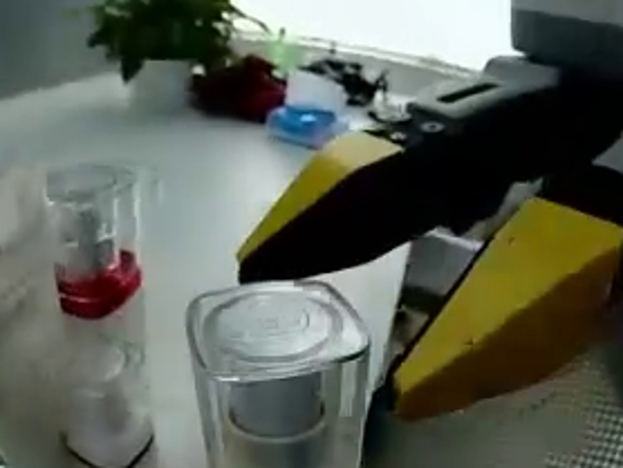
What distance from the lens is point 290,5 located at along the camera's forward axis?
2173 mm

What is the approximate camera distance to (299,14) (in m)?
2.182

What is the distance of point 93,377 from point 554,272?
0.438 feet

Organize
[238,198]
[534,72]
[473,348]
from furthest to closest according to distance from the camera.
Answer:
[238,198] → [534,72] → [473,348]

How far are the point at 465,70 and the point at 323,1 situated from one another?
0.745 meters

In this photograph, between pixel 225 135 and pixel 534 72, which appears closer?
pixel 534 72

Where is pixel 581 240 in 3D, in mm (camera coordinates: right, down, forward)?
(46, 0, 71)

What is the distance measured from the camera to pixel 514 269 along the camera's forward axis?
0.238 ft

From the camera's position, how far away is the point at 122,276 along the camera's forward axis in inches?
6.83

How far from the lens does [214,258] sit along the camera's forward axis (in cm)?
44.9

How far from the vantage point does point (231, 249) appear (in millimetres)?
469

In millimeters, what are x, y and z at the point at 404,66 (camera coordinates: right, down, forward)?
(438, -782, 2085)

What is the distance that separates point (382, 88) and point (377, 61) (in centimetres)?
64.4

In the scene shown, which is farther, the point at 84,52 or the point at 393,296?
the point at 84,52

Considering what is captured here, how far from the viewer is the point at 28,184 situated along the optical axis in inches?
4.96

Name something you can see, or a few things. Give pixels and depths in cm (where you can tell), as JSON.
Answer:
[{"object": "clear-capped pump bottle", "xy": [281, 410]}, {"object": "white tube", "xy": [3, 330], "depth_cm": 11.6}]

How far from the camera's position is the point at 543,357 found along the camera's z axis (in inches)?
2.85

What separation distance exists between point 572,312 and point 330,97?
2.722 feet
